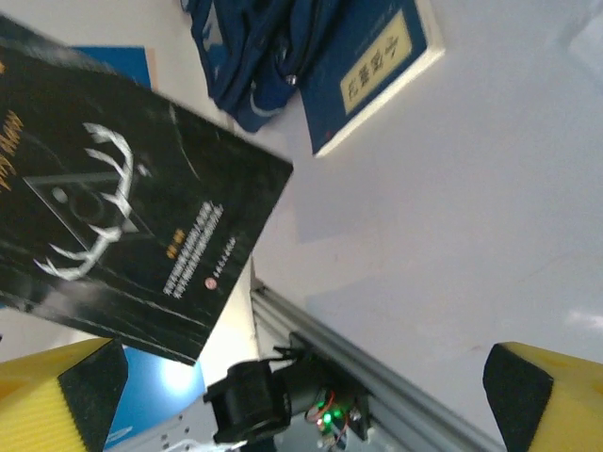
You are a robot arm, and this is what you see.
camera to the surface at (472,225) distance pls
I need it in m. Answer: The depth is 0.245 metres.
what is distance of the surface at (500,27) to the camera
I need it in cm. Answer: About 20.4 centimetres from the camera.
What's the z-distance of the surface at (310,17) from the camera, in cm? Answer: 31.6 centimetres.
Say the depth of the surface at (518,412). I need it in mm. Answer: I'd estimate 81 millimetres.
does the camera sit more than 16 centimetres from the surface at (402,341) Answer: Yes.
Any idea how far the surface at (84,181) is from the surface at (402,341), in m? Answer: Looks like 0.283 metres.
